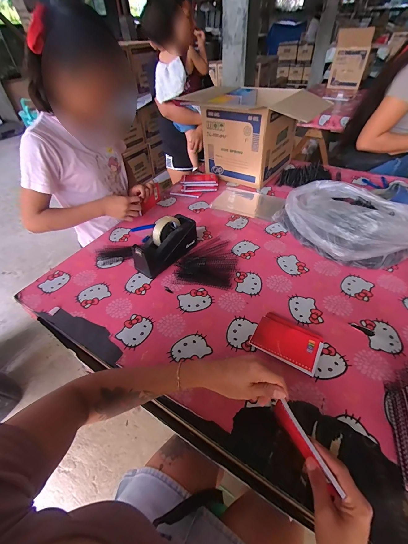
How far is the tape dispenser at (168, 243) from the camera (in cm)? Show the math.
Edge pixels: (134, 268), (195, 221)
Physical size ≈ 22.2 cm
Apparent size = sqrt((195 - 134)^2 + (268 - 221)^2) = 77 px
Focal length ≈ 250 px
Distance = focal length * physical size / apparent size = 250 * 22.2 / 77 = 72.1 cm
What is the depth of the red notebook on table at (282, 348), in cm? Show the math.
Edge pixels: (256, 327), (319, 358)
Physical size ≈ 15.2 cm
Apparent size = sqrt((319 - 256)^2 + (358 - 327)^2) = 70 px
Distance = focal length * physical size / apparent size = 250 * 15.2 / 70 = 54.3 cm
